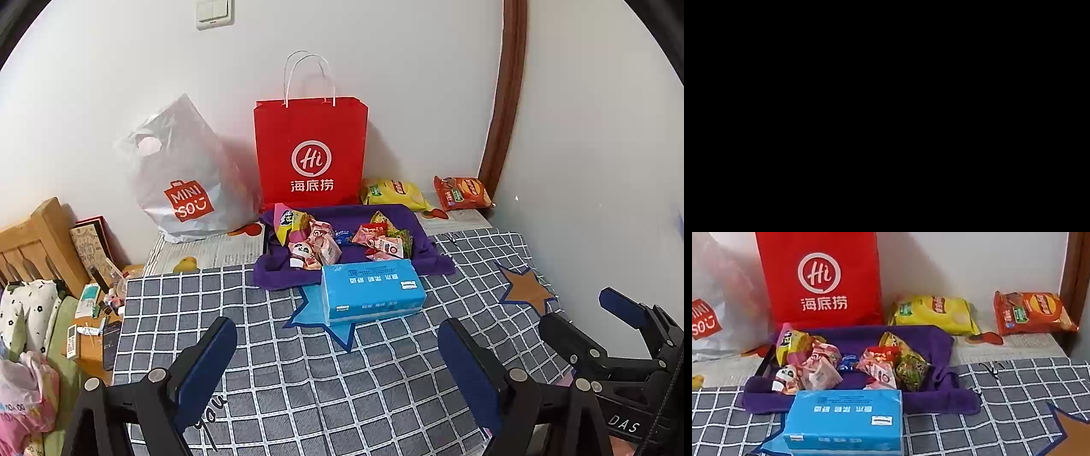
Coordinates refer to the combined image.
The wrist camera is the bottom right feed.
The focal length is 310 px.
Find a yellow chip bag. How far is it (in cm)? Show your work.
Position in the image: (935, 313)
Opposite edges: (895, 306), (975, 320)
Span in pixels = √((975 − 895)² + (320 − 306)²) = 81 px
Real span ≈ 17.2 cm
Depth = focal length × real span ÷ span in pixels = 310 × 17.2 ÷ 81 = 65.8 cm
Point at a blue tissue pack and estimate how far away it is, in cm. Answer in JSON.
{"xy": [846, 424], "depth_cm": 38.1}
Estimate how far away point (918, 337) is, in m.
0.606
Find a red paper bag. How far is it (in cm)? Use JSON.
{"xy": [820, 267], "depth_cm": 54.3}
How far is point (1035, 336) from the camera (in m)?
0.645
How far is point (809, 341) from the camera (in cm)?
54.6
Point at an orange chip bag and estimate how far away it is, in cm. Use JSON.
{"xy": [1032, 313], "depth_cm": 64.1}
